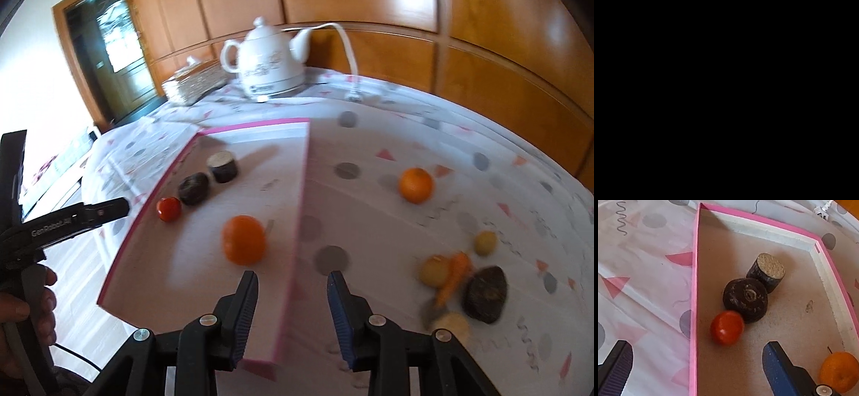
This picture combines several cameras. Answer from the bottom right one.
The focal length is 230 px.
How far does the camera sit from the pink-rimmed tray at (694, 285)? That's 18.5cm.
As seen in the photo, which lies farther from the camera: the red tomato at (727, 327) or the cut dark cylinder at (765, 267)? The cut dark cylinder, I'd say.
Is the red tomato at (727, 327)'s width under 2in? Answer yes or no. Yes.
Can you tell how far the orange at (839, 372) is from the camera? Around 16.2cm.
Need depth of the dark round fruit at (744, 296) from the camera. The depth is 19.7cm.
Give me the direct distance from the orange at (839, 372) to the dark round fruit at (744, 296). Just about 11.3cm.
